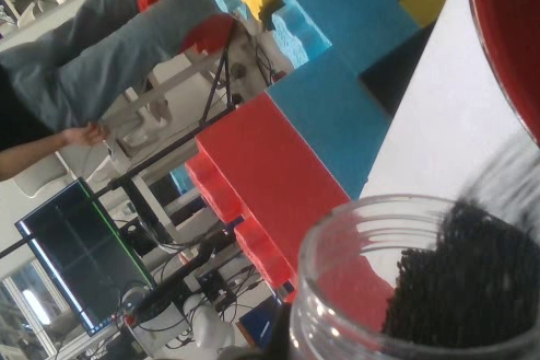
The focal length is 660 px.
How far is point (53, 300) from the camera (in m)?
3.780
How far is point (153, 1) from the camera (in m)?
2.049
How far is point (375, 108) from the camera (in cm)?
106.2
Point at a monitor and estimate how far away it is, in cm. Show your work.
Location: (79, 245)
Edges: (53, 279), (119, 233)
Size in the image = sqrt((119 - 53)^2 + (279 - 233)^2) = 80 px
Actual size: about 27.3 cm
Depth = focal length * actual size / size in the image = 660 * 27.3 / 80 = 225.2 cm
